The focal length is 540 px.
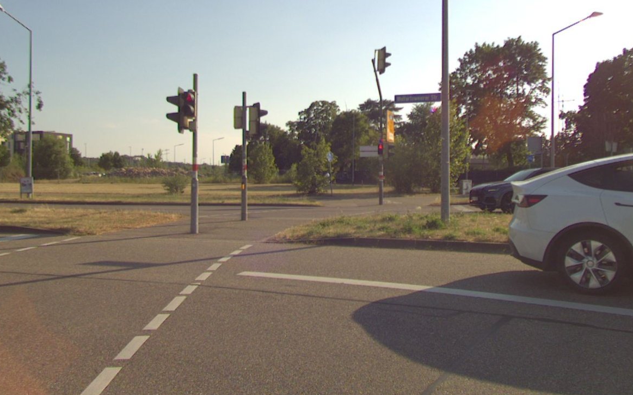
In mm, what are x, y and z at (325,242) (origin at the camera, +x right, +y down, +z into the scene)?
(166, 820, 10243)

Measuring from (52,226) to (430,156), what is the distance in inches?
1086

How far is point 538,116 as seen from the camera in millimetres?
75418

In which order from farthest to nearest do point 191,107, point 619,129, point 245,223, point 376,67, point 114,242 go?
point 619,129
point 376,67
point 245,223
point 191,107
point 114,242

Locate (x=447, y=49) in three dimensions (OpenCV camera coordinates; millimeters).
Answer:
(2959, -3233, 12042)

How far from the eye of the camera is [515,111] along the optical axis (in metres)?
73.7

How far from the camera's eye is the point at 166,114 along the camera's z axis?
12.1 meters

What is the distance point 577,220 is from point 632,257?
65cm

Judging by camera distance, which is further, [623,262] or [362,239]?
[362,239]

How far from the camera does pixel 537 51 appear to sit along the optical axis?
6958 cm

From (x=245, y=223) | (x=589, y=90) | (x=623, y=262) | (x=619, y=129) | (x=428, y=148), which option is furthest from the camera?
(x=589, y=90)

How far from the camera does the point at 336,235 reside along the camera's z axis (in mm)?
10534

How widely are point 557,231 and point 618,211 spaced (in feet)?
2.32

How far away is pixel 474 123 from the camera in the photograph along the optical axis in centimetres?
7320

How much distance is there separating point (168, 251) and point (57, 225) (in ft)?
17.0

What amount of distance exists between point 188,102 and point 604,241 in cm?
869

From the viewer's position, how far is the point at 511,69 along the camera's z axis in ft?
226

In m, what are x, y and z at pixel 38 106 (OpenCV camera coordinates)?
(-17.00, -5.42, 33.03)

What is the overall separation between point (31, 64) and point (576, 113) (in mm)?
56644

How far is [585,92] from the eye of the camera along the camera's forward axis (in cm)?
6322

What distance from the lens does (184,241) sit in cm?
1096

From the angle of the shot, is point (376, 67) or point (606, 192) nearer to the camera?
point (606, 192)

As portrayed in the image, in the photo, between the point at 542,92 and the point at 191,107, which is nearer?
the point at 191,107
